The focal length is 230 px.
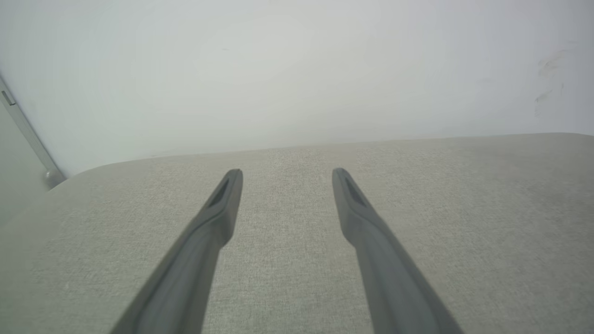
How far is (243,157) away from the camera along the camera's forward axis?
1.324 feet

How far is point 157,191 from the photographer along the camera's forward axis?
1.047 feet

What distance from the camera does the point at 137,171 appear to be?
0.38 metres

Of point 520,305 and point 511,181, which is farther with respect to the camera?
point 511,181

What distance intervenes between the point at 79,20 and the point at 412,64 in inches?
30.18

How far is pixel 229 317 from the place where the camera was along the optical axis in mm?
171

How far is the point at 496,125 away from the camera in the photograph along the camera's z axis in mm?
637

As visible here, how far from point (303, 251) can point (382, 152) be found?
0.24 meters

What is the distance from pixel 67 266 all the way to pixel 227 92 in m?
0.44

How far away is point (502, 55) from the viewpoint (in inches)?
21.46

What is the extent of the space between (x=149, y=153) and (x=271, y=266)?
0.60m

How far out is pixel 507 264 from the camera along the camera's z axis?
19.5cm

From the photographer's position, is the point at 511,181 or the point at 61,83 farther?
the point at 61,83

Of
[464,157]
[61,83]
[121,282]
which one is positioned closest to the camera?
[121,282]

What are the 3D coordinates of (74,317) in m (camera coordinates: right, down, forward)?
(-0.183, 0.131, 0.172)

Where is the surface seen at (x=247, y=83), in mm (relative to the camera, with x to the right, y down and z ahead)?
(-120, -184, 550)

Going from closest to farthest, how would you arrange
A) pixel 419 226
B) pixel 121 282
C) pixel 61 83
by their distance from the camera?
pixel 121 282, pixel 419 226, pixel 61 83

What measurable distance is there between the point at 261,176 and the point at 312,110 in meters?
0.31

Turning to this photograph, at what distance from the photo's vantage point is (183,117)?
589mm

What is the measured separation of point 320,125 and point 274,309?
0.49 m

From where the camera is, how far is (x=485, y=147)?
0.39 m

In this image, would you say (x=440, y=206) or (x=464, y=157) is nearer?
(x=440, y=206)

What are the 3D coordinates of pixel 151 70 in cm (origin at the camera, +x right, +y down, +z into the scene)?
(-34.7, -21.0, 53.0)
